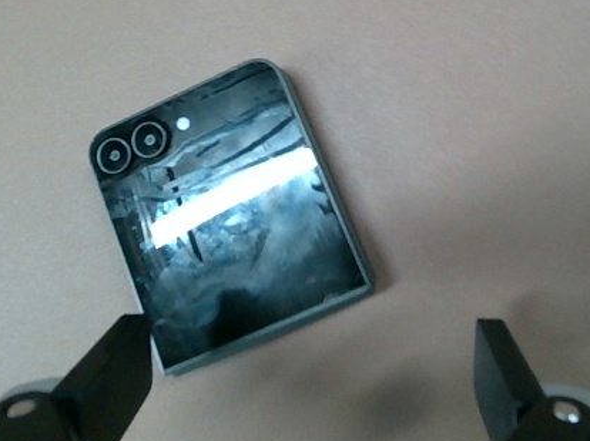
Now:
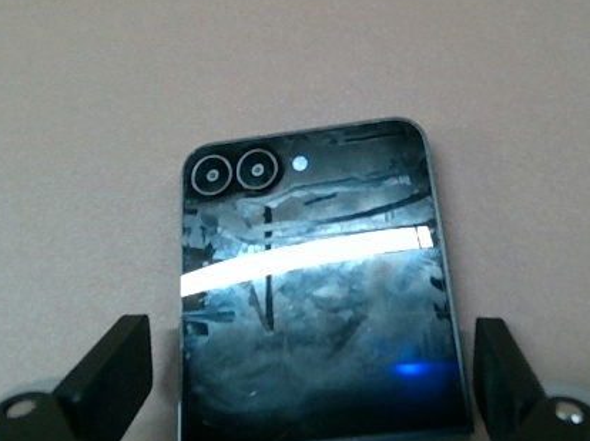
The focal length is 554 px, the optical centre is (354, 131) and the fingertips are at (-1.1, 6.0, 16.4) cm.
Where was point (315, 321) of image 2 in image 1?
[232, 245]
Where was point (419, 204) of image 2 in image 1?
[288, 128]
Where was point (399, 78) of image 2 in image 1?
[250, 19]
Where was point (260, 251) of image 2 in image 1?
[173, 204]
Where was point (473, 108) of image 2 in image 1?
[319, 27]
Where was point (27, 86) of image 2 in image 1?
out of view
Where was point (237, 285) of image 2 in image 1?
[164, 236]
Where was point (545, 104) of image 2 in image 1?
[379, 6]
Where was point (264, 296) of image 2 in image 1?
[187, 238]
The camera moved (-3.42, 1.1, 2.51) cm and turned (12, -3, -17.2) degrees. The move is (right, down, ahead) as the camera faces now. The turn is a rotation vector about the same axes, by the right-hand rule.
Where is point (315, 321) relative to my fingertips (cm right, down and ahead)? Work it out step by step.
In image 1: (232, 245)
Lens distortion: small
Without the rotation = (232, 245) rotated by (-12, 3, 17.2) degrees = (208, 329)
Shift in x = 208 - 315 = -107 px
Pixels from centre = 208 - 354 = -146 px
Depth = (focal length · move right - pixels from centre · move ahead) / shift = (554 · (-3.42) - (-146) · 2.51) / (-107) = (-1894.68 - (-366.46)) / (-107) = -1528.22 / (-107) = 14.3 cm
Right of the camera = (x - centre x) · depth / focal length = (315 - 354) · 14.3 / 554 = -1.0 cm
Down from the camera = (y - centre y) · depth / focal length = (321 - 131) · 14.3 / 554 = 4.9 cm
Offset = (right, down, depth) - fingertips = (-1.0, 4.9, 14.3) - (-1.1, 6.0, 16.4) = (0.1, -1.1, -2.1) cm
Between the fingers? maybe
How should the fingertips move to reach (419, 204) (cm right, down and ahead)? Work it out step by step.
In image 1: (288, 128)
Lens distortion: small
Without the rotation = (288, 128) rotated by (-12, 3, 17.2) degrees = (302, 228)
Shift in x = 302 - 419 = -117 px
Pixels from centre = 302 - 354 = -52 px
Depth = (focal length · move right - pixels from centre · move ahead) / shift = (554 · (-3.42) - (-52) · 2.51) / (-117) = (-1894.68 - (-130.52)) / (-117) = -1764.16 / (-117) = 15.1 cm
Right of the camera = (x - centre x) · depth / focal length = (419 - 354) · 15.1 / 554 = 1.8 cm
Down from the camera = (y - centre y) · depth / focal length = (204 - 131) · 15.1 / 554 = 2.0 cm
Offset = (right, down, depth) - fingertips = (1.8, 2.0, 15.1) - (-1.1, 6.0, 16.4) = (2.9, -4.0, -1.3) cm
Between the fingers? no
